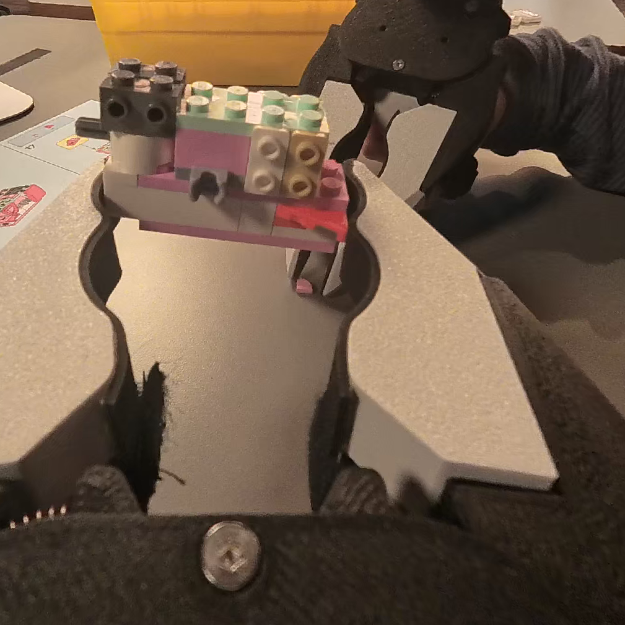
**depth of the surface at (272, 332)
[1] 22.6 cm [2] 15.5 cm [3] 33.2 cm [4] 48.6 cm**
1

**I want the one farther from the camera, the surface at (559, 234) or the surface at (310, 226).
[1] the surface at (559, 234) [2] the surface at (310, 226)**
1

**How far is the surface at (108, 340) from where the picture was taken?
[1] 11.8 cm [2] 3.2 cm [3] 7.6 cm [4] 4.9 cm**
3

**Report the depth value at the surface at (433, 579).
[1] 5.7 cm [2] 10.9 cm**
1

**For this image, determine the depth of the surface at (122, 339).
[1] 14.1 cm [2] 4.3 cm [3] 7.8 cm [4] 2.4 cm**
3

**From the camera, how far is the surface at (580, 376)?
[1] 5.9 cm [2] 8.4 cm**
2

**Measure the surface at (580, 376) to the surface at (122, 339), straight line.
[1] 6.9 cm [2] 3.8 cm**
1

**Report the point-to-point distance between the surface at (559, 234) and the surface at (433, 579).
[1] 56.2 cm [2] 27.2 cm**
2

